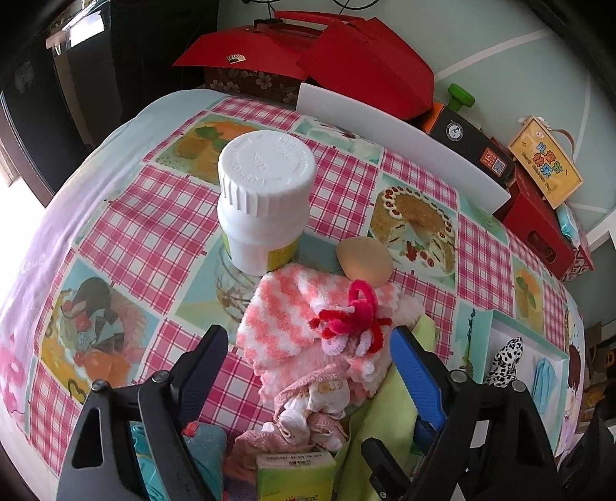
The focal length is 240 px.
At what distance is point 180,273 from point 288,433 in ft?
0.47

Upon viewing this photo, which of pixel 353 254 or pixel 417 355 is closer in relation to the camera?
pixel 417 355

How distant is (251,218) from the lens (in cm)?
11.6

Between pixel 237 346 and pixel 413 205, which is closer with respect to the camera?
pixel 237 346

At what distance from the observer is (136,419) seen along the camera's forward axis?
0.06 m

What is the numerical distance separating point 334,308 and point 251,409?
0.10m

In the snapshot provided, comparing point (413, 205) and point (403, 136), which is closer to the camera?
point (413, 205)

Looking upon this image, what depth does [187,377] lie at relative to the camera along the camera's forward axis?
70 mm

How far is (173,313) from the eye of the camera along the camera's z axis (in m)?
0.16

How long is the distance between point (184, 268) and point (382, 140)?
330 millimetres

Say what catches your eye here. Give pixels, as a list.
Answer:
- tissue pack (294, 477)

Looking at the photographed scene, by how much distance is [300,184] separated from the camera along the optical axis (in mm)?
106

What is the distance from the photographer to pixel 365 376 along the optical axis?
143 mm

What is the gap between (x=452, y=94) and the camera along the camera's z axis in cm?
37.3

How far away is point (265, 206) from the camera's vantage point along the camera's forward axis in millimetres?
106

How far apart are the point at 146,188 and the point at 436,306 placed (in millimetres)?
320

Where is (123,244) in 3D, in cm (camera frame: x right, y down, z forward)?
(-16.7, -1.8, 16.7)

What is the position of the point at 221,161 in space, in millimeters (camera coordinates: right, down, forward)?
(-42, -50, 102)
